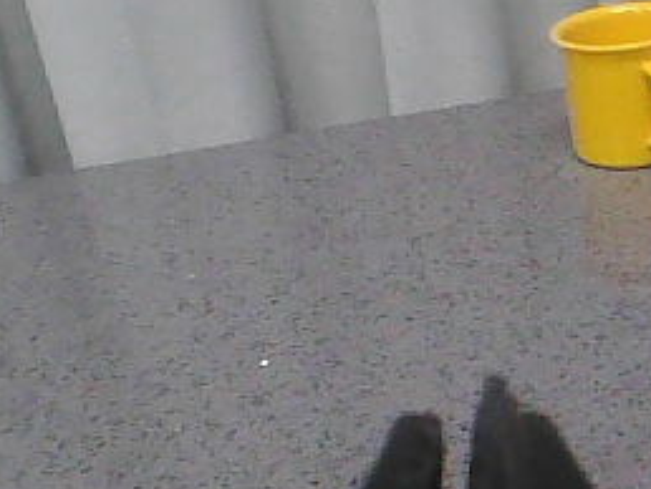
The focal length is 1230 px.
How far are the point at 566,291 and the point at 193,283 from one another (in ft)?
0.60

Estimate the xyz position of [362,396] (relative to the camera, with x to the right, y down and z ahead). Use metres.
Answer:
(0.014, 0.058, 0.473)

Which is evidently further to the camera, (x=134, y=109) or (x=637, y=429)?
(x=134, y=109)

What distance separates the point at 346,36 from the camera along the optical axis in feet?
2.51

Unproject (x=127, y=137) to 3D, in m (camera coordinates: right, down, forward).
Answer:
(-0.120, -0.066, 0.776)

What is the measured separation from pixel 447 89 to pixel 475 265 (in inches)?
9.28

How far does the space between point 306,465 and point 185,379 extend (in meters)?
0.09

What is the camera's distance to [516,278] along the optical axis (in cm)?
53.6

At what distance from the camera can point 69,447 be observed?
487mm

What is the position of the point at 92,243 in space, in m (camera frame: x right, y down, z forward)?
(-0.122, -0.001, 0.674)

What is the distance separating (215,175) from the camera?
73.8 cm

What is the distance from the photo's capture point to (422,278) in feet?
1.82

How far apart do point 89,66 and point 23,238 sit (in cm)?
11.7

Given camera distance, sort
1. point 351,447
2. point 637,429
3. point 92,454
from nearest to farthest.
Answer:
point 637,429 → point 351,447 → point 92,454

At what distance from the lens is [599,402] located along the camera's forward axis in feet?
1.43

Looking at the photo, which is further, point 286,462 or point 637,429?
point 286,462

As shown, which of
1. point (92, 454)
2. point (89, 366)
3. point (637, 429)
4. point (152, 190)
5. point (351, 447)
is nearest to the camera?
point (637, 429)

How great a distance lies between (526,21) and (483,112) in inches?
2.59

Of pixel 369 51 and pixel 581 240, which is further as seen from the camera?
pixel 369 51

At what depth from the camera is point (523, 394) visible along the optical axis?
0.45 m

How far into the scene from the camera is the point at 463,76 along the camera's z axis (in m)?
0.76

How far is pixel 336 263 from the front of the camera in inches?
23.21

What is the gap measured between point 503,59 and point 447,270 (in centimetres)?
24.9
